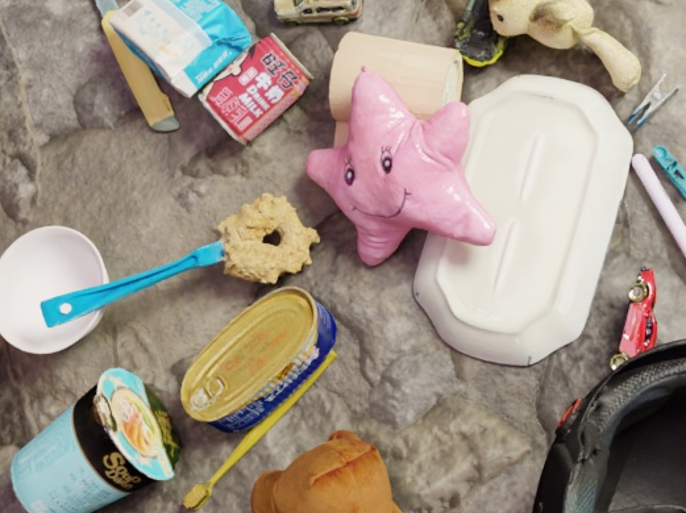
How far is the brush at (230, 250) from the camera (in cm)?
109.2
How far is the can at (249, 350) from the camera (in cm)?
107.3
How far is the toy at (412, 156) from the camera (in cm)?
105.6
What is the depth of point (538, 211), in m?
1.05
